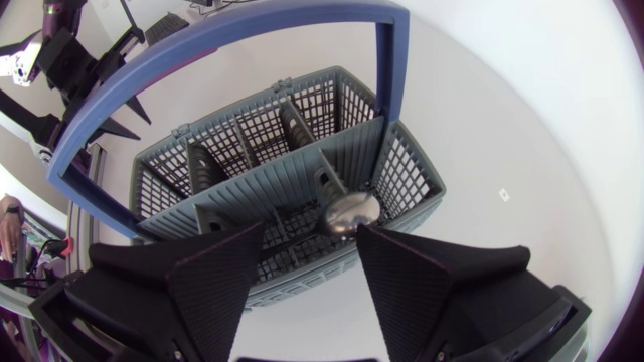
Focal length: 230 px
Q1. how far away is pixel (354,167) from the camera in this shot
In cm, please. Return JSON.
A1. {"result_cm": 20.5}

Q2. Depth estimate for pixel (347,15), please. In cm, please. Return JSON.
A2. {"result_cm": 8.0}

Q3. Check whether the distance from the camera to pixel (305,89) is below 50 centimetres. Return JSON.
A3. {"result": true}

Q4. Depth reading at pixel (200,12), in cm? Return JSON.
A4. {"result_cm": 73.3}

Q5. I want to know how far pixel (476,119) is from the camera. In cm, please. Return JSON.
A5. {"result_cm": 30.6}

